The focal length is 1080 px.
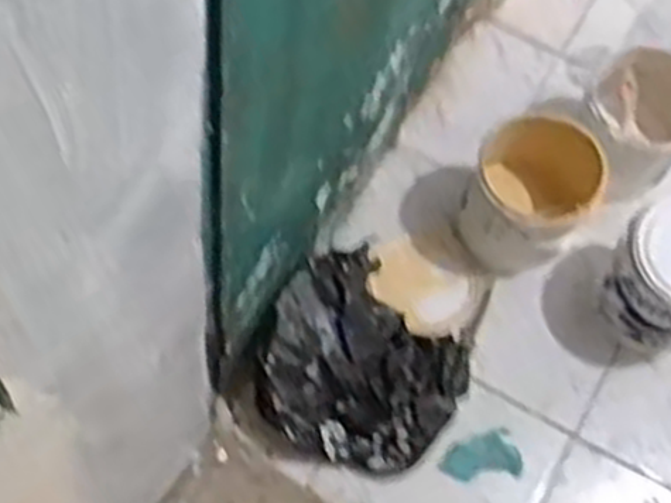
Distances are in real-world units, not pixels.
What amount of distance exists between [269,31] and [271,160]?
0.266 m

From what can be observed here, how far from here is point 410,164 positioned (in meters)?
1.879

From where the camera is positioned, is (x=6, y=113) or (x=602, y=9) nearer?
(x=6, y=113)

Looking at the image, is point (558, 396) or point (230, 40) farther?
point (558, 396)

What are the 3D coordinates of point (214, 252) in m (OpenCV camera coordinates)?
(-0.129, 0.001, 1.130)

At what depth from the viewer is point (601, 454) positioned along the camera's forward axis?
167.2cm

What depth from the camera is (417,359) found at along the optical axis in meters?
1.671

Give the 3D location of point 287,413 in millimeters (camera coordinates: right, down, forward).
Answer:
(-72, 240, 1590)

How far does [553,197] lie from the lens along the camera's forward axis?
5.614 feet

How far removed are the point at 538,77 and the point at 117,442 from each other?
3.559ft

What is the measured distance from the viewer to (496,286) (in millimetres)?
1728

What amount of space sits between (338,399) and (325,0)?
0.744 meters

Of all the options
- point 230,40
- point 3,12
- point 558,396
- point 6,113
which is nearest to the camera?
point 3,12

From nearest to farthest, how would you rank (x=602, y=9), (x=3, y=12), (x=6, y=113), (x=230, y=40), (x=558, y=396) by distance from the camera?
(x=3, y=12), (x=6, y=113), (x=230, y=40), (x=558, y=396), (x=602, y=9)

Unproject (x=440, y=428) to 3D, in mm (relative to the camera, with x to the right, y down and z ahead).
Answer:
(155, 268, 1637)

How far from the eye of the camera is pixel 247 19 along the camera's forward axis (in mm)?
834

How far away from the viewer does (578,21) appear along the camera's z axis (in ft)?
6.402

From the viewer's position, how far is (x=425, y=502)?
1598 mm

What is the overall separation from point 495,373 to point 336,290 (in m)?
0.288

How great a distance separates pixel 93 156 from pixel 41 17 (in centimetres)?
16.5

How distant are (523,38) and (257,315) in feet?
2.606

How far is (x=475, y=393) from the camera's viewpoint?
1677mm
